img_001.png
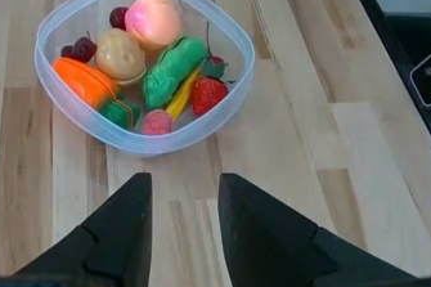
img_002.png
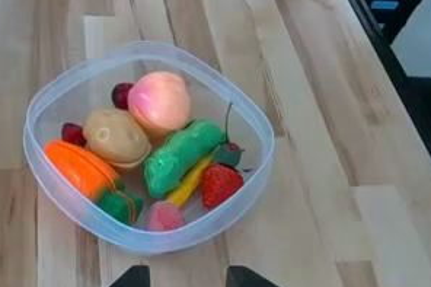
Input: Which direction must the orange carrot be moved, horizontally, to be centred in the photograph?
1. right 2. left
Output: 1.
